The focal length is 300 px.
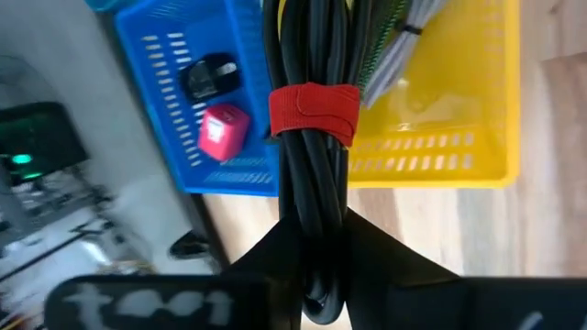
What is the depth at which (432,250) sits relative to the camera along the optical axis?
0.239m

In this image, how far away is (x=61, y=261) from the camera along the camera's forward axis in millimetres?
2617

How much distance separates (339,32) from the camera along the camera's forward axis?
8.4 cm

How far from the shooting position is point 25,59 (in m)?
2.177

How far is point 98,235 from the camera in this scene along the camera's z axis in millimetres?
2586

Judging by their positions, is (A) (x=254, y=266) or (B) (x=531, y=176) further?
(B) (x=531, y=176)

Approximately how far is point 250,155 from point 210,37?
0.350ft

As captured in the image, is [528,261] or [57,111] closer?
[528,261]

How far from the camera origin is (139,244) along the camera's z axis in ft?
8.438

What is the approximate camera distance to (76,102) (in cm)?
209.5

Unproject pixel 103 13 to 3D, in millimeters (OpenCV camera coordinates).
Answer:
(-154, -124, 236)

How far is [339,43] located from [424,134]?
0.450ft

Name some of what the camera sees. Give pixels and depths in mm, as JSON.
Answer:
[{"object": "yellow basket", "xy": [459, 137], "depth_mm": 182}]

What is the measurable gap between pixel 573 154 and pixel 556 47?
0.062 m

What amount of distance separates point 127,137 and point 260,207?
6.599 feet

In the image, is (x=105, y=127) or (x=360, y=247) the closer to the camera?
(x=360, y=247)

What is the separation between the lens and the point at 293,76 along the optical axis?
84 millimetres

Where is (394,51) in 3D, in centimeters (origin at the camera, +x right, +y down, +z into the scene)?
(6.0, -7.0, 17.9)
